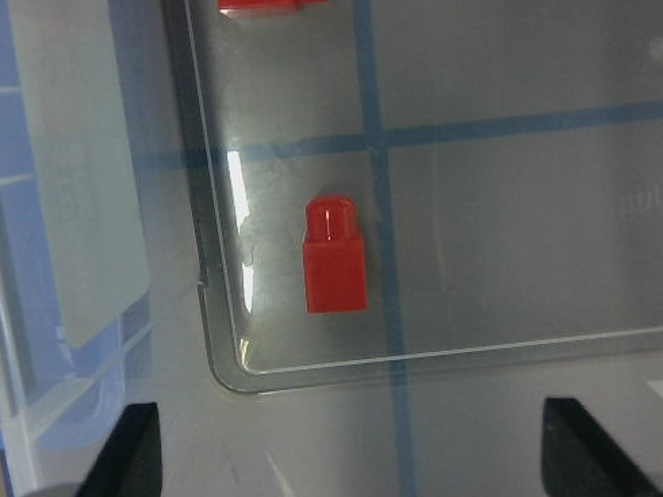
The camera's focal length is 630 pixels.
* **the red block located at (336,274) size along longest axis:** 5.9 centimetres
